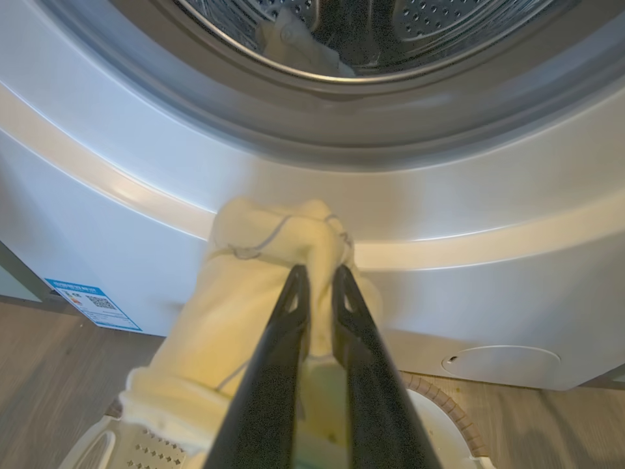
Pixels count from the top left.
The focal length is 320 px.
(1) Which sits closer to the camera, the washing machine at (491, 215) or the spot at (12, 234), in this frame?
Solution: It looks like the washing machine at (491, 215) is nearer.
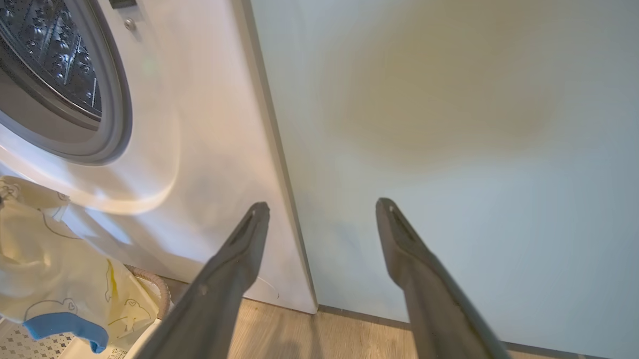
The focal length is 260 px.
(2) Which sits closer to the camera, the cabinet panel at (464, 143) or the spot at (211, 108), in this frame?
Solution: It looks like the cabinet panel at (464, 143) is nearer.
